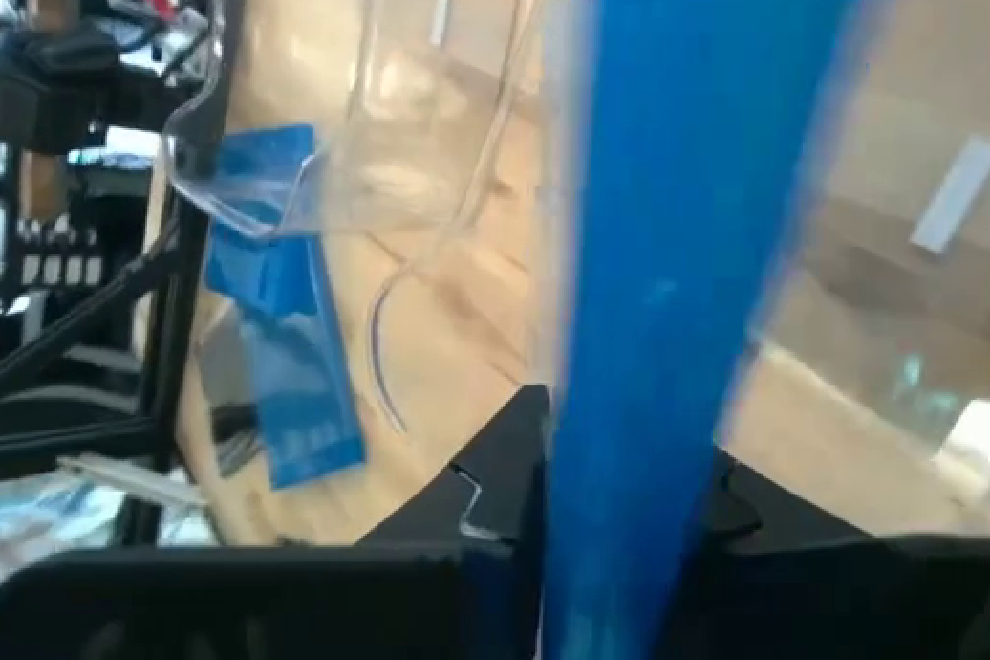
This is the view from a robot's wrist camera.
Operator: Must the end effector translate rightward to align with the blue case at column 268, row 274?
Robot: No
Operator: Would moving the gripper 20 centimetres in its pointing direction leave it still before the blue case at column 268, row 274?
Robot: Yes
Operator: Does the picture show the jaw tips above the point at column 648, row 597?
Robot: Yes
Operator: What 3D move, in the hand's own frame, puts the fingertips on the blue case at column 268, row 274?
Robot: 21.2 centimetres left / 8.1 centimetres down / 36.4 centimetres forward
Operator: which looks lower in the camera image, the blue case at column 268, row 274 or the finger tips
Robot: The finger tips
